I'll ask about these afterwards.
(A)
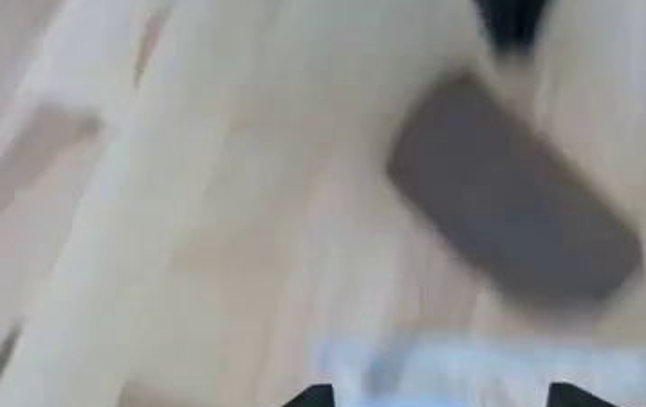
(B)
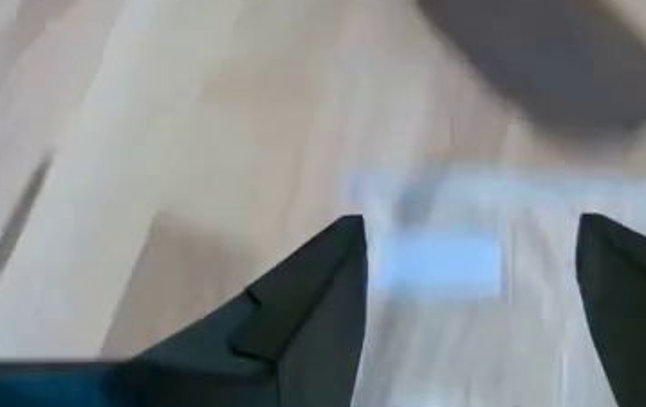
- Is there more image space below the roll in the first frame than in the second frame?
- No
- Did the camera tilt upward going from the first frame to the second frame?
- No
